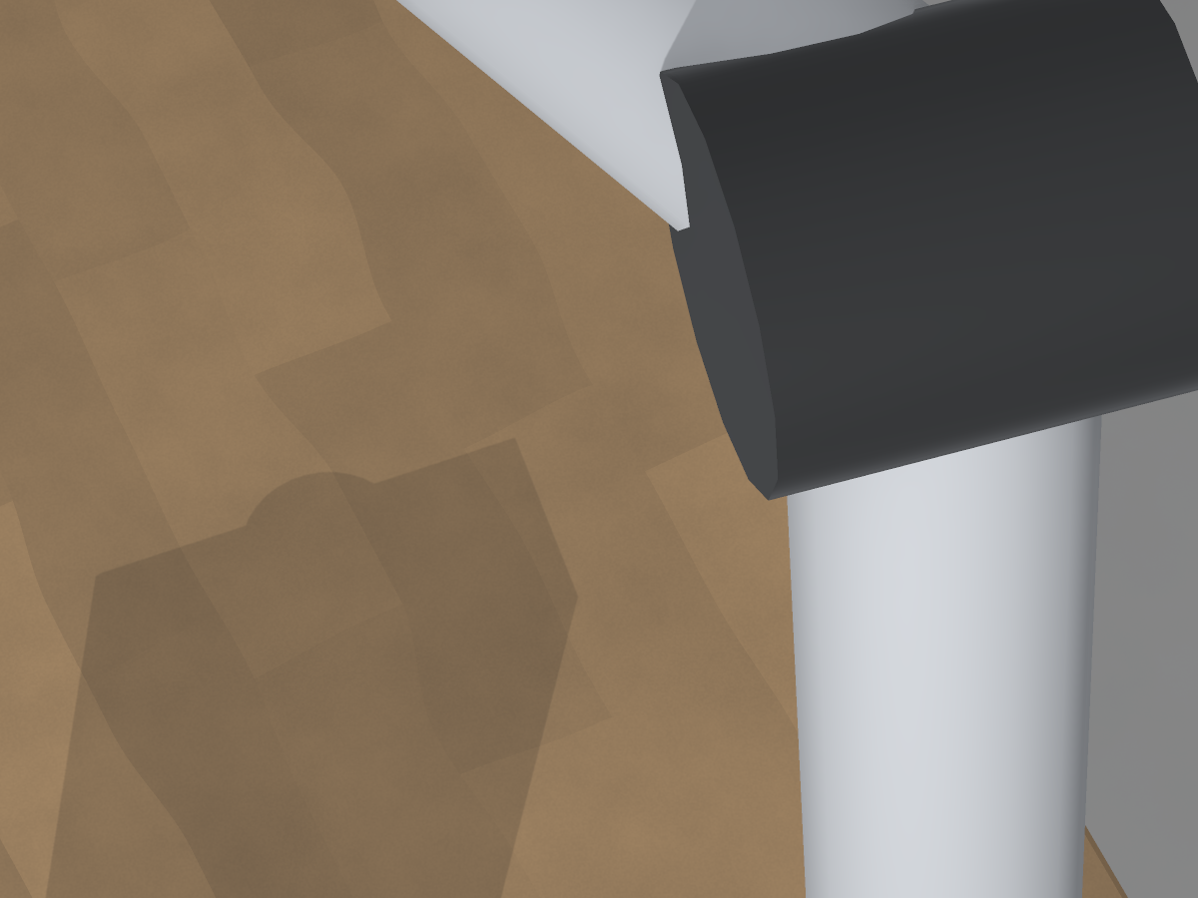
Would the point at [589, 61] be more than 1.6 m from the camera in this shot? (yes/no) -> no
For this image, determine the depth of the point at [548, 379]. (Unit: meters) Digits only. -> 1.29
What distance separates the point at [97, 389] from the camera in meters? Digits only. -> 1.29
Does the point at [1177, 2] sit beyond the 3.8 m mark from the camera? (yes/no) -> no
Compare the depth of the point at [901, 767] and the point at [510, 512]. Which is farther? -> point at [510, 512]
At what distance from the camera does the point at [696, 431] appear in meters? Digits only. -> 1.28
Report the point-to-point distance between the point at [510, 512] and the point at [696, 431]. (Unit: meters) Digits only. -> 0.06
